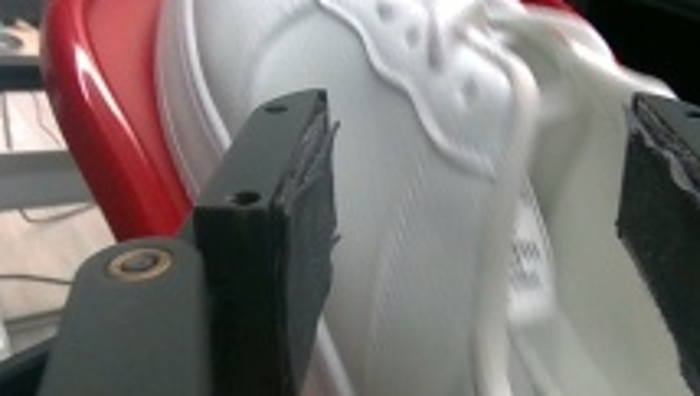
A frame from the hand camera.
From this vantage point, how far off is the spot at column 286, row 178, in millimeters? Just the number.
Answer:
88
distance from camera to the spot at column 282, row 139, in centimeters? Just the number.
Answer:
9.6
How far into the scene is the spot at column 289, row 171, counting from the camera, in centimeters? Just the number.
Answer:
8.9
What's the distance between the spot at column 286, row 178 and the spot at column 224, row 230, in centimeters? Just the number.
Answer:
1.1
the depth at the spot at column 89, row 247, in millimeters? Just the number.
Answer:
2067
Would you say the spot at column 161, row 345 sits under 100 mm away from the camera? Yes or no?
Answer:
Yes
